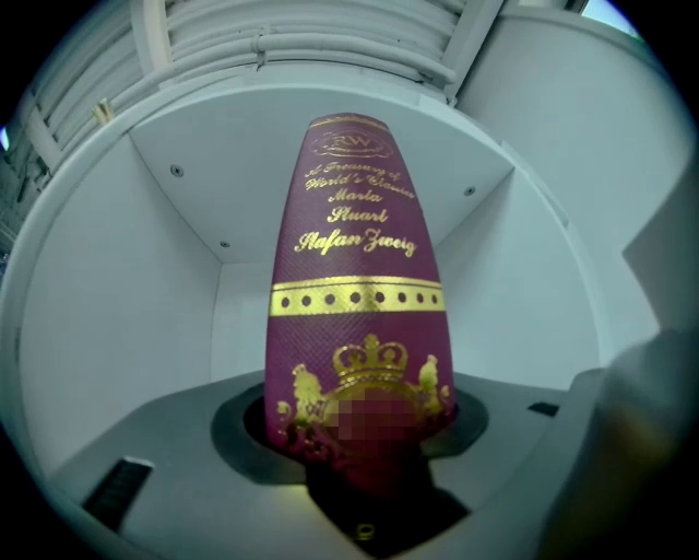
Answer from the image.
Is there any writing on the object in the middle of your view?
Yes, there is writing on it.

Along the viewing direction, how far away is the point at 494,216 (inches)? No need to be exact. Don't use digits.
six inches

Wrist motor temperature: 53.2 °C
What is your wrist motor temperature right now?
53.2 °C

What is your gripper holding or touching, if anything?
It seems to be touching a book.

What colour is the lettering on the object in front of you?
The lettering is gold.

